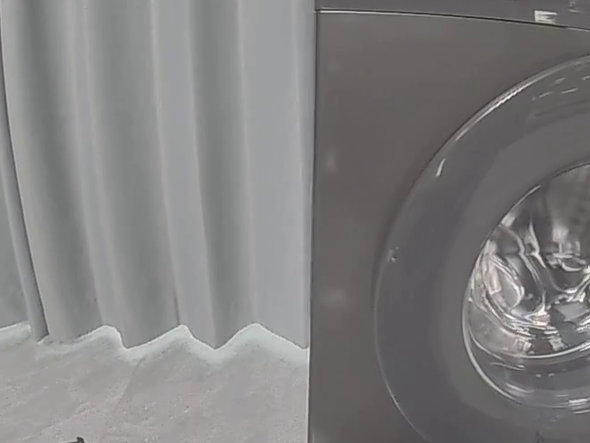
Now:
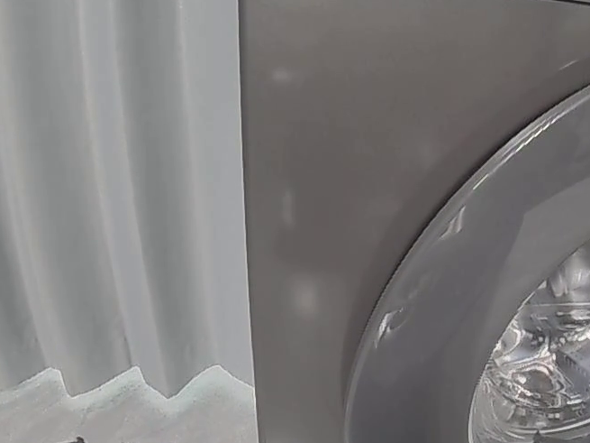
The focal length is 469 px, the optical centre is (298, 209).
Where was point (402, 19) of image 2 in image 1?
[415, 34]
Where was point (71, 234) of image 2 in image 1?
[137, 203]
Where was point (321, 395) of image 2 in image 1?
[357, 289]
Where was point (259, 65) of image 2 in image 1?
[326, 61]
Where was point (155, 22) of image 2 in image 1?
[218, 24]
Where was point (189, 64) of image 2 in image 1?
[246, 61]
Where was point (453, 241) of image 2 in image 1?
[445, 173]
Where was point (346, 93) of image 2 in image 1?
[379, 80]
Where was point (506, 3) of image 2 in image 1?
[481, 24]
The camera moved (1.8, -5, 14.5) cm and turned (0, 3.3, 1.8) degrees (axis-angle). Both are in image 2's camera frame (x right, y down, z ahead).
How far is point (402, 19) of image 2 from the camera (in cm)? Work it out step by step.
In image 1: (415, 34)
Lens distortion: too large to triangulate
Estimated depth ≈ 22.4 cm
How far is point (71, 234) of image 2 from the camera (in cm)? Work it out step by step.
In image 1: (137, 203)
Lens distortion: too large to triangulate
Estimated depth ≈ 83.5 cm
